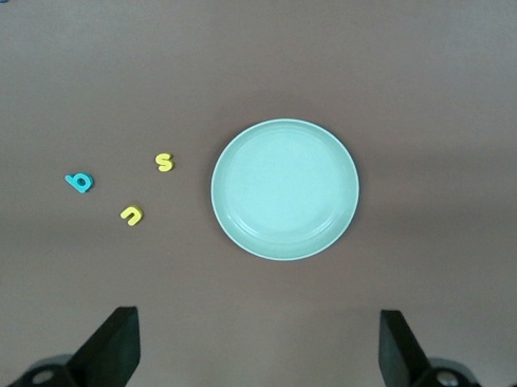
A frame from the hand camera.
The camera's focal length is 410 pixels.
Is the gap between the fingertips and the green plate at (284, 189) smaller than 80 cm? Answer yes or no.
Yes
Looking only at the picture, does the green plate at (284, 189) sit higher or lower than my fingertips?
Higher
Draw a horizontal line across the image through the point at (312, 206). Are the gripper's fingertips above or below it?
Below
